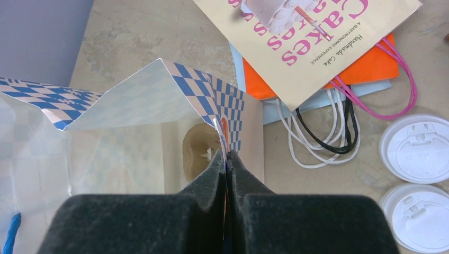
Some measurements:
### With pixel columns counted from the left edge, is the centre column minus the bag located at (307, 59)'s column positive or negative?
negative

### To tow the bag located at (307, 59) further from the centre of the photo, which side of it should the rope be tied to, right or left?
right

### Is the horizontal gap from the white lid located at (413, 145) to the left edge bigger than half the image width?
yes

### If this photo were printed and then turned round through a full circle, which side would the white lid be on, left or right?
right

